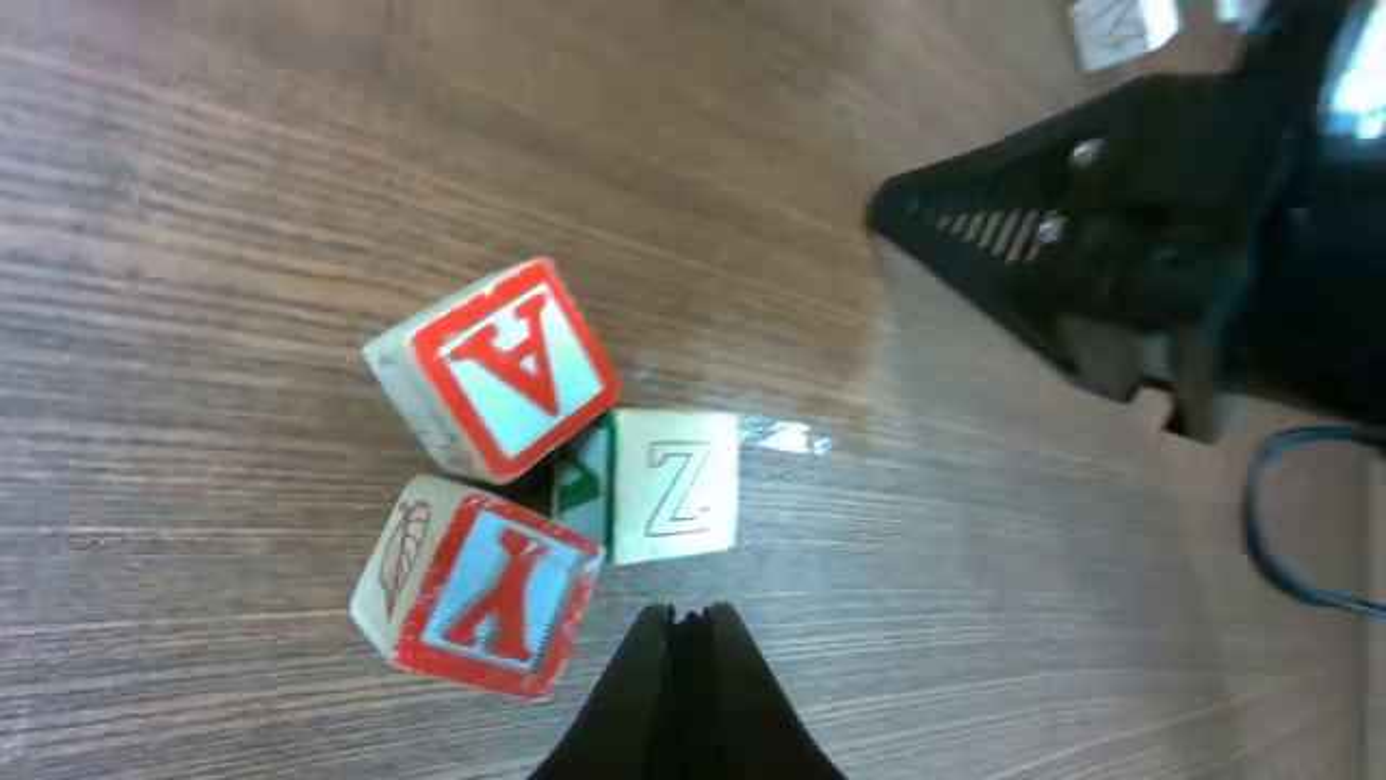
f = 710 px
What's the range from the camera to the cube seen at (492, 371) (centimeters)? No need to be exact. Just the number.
12

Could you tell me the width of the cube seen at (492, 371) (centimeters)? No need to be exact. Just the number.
4

